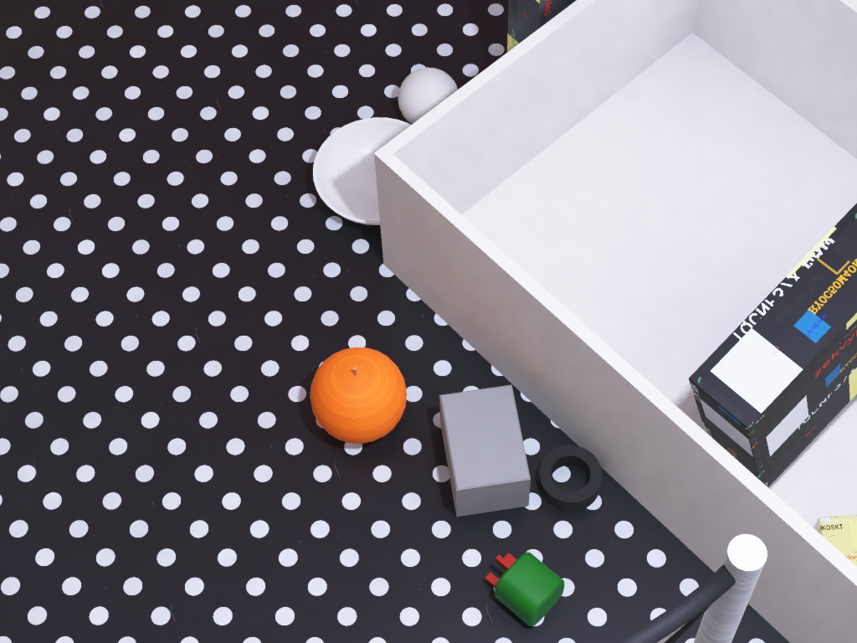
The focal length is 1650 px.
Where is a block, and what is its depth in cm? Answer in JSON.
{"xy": [484, 450], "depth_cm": 131.8}
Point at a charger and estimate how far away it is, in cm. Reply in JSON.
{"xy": [526, 587], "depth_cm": 127.8}
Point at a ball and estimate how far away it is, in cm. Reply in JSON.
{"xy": [423, 92], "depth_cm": 149.7}
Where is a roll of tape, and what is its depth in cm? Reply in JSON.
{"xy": [574, 460], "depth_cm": 136.0}
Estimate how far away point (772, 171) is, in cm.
150.8
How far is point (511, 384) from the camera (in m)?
1.348
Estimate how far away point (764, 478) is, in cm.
129.0
